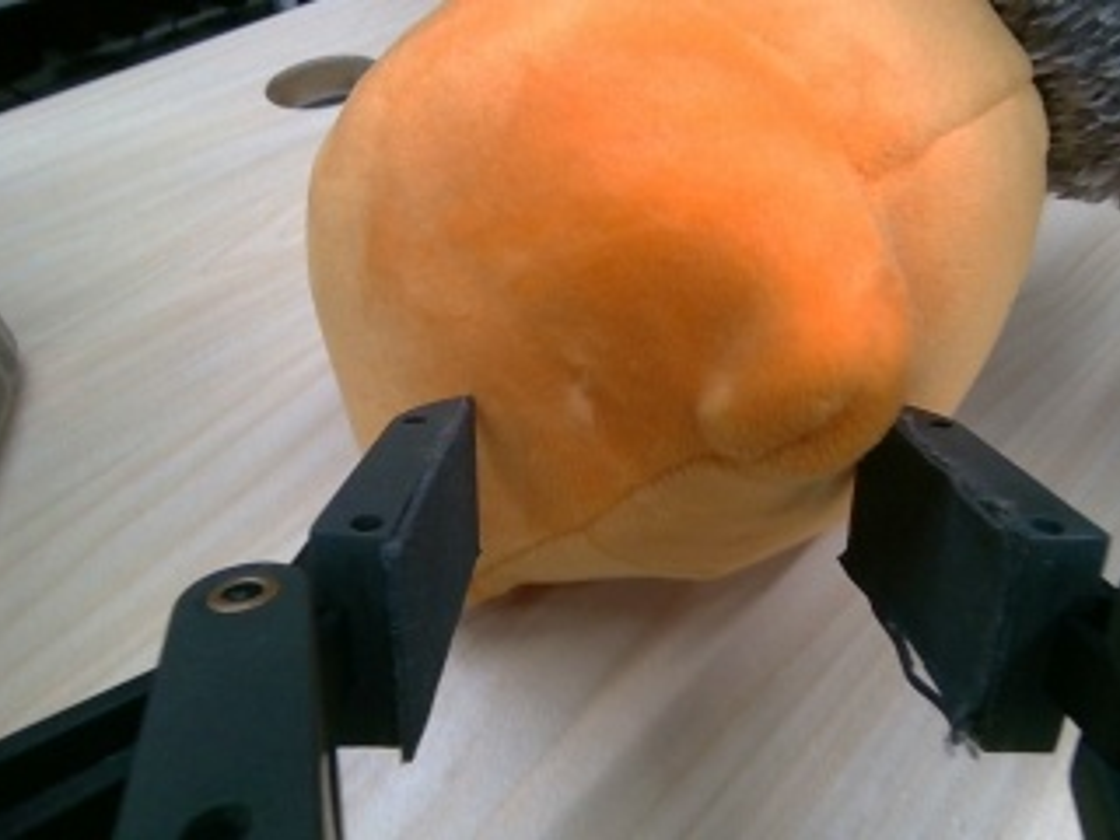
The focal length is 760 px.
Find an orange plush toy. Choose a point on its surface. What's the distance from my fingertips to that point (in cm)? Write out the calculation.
Where the fingertips would meet: at (667, 470), depth ≈ 11.4 cm
Orange plush toy: at (649, 264), depth ≈ 9.7 cm
Forward = object depth − fingertip depth = 9.7 − 11.4 = -1.7 cm
Right of the fingertips ≈ -0.4 cm
Down from the fingertips ≈ -2.7 cm
Distance = √(forward² + right² + down²) = √((-1.7)² + (-0.4)² + (-2.7)²) = 3.2 cm
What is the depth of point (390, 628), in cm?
7.1
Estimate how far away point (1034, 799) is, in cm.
12.7
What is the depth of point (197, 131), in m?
0.294
